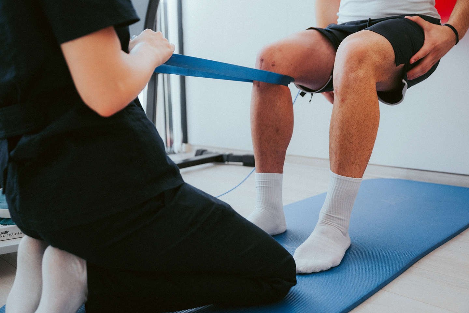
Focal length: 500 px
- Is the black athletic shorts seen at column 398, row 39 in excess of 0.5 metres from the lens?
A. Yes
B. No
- A
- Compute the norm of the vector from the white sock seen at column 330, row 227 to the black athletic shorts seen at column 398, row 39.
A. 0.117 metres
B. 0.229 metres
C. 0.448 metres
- C
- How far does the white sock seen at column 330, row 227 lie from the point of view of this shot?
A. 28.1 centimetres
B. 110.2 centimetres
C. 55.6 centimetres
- B
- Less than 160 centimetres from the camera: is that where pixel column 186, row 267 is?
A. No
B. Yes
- B
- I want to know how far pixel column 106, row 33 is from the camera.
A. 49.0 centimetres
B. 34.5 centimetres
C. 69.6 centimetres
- C
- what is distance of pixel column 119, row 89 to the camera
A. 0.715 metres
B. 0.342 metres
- A
